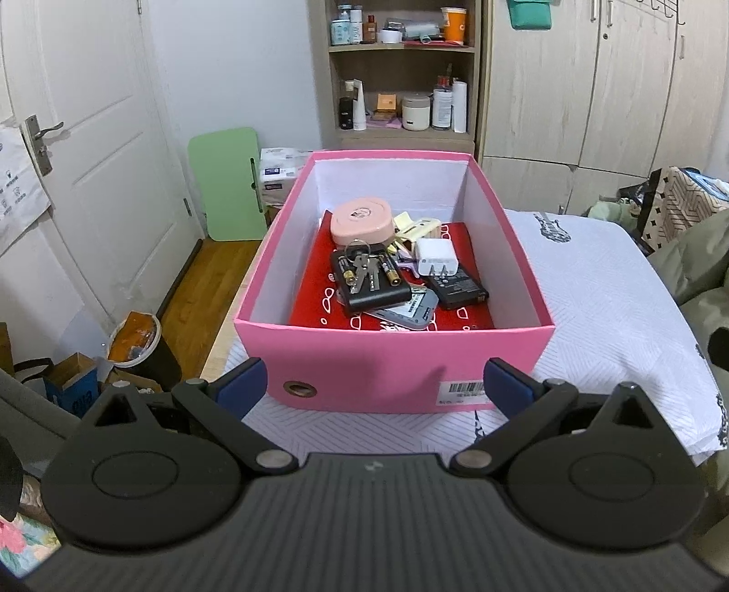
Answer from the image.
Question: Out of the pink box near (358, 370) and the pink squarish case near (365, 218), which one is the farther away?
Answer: the pink squarish case

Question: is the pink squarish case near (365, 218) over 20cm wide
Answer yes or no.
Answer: no

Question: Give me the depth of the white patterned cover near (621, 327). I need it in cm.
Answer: 32.1cm

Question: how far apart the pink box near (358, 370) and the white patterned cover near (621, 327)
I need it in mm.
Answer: 319mm

